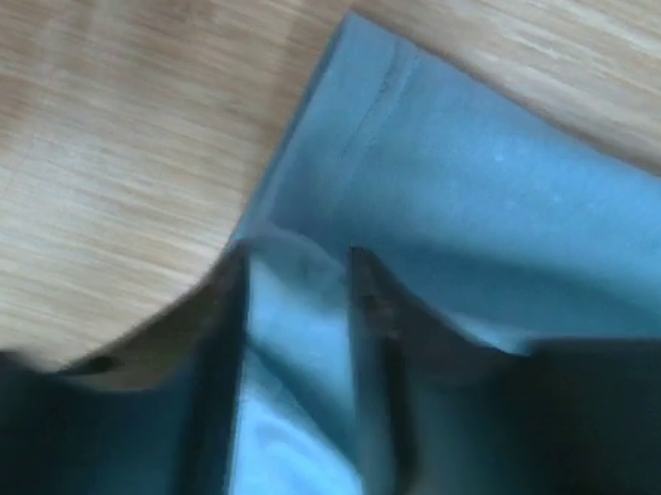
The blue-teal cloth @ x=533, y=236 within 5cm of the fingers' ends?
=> No.
